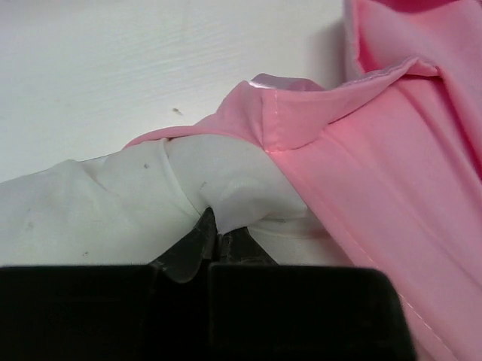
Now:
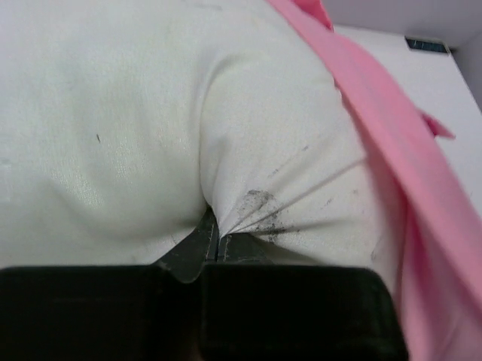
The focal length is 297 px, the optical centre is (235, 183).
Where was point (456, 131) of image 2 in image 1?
out of view
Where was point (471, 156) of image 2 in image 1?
out of view
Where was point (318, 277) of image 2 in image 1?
on the gripper
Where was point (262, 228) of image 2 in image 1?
moved
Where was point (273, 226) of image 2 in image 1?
moved
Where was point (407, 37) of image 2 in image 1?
out of view
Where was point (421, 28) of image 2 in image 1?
out of view
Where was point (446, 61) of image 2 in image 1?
out of view
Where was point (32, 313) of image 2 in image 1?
on the gripper
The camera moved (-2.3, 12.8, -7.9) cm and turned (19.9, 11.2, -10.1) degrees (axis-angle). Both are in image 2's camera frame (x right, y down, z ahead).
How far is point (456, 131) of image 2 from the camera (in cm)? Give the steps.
Same point in image 1: out of view, so can't triangulate
Estimated depth ≈ 51.7 cm
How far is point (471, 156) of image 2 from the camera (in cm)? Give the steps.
Same point in image 1: out of view, so can't triangulate
Estimated depth ≈ 50.5 cm
